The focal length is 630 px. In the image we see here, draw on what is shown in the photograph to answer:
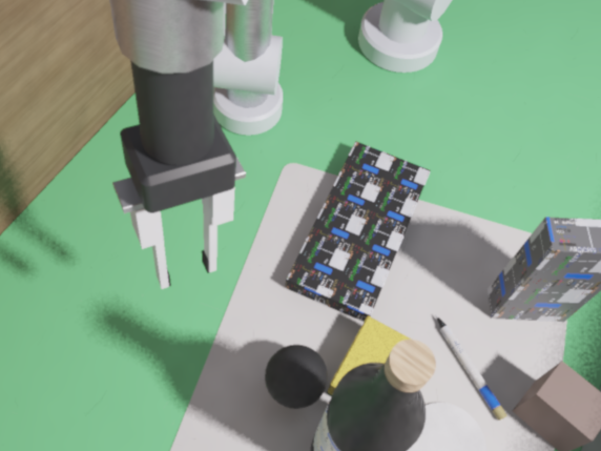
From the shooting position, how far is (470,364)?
70.7cm

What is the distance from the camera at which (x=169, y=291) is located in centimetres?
73.6

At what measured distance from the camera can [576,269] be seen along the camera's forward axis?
636 mm

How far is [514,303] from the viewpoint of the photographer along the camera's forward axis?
70.9 cm

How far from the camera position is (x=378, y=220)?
779 millimetres

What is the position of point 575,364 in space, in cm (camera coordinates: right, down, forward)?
(32.0, 16.2, 72.9)

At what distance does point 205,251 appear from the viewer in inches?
20.56

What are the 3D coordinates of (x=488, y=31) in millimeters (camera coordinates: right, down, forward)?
(297, -307, 1006)

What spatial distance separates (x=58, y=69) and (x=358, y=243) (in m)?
0.399

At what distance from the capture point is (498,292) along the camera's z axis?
2.400 feet

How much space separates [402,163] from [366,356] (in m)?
0.278

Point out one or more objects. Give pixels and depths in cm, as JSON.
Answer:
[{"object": "box", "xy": [562, 268], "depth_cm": 63.4}, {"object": "block", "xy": [564, 408], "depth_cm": 63.1}]

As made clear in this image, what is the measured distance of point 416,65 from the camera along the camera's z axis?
0.934m

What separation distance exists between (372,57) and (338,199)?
10.56 inches
